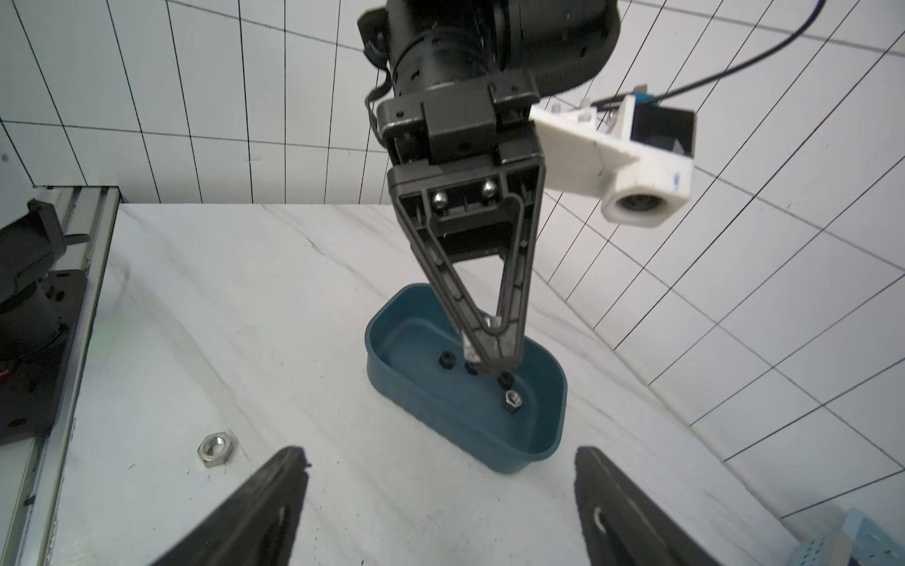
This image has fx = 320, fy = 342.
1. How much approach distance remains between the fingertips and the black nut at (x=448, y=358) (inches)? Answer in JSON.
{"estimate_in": 11.8}
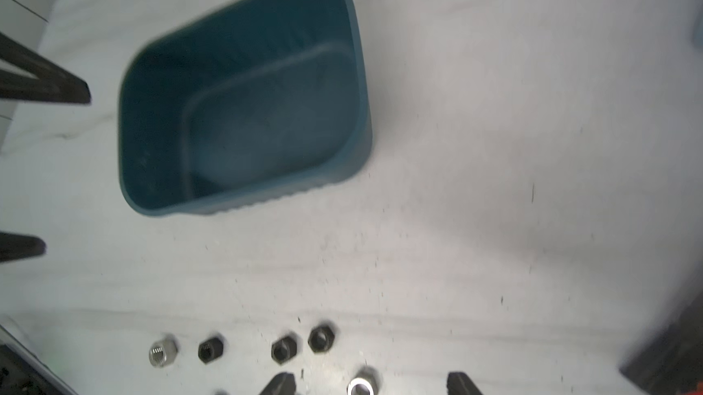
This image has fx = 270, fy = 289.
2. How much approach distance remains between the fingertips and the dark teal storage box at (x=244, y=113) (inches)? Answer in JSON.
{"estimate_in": 10.5}
